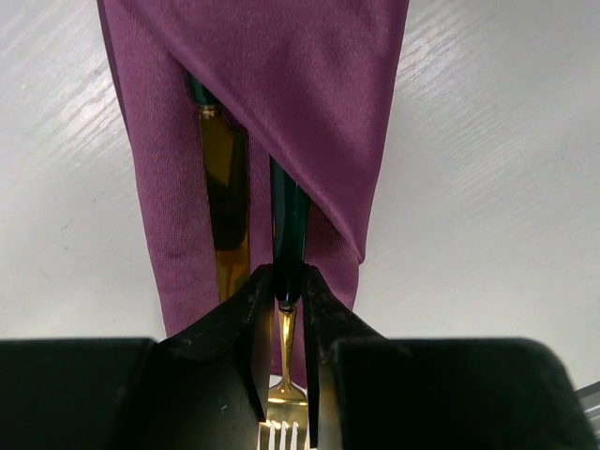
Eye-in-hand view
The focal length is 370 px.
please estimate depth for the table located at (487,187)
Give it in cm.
It's 15.8cm away.
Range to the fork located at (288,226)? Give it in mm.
Close to 128mm.
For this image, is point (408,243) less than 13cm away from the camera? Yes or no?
No
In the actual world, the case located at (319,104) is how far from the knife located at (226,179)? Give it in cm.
4.0cm or so.
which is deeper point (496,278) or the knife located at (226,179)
That would be point (496,278).
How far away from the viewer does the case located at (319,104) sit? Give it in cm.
About 11.2cm.
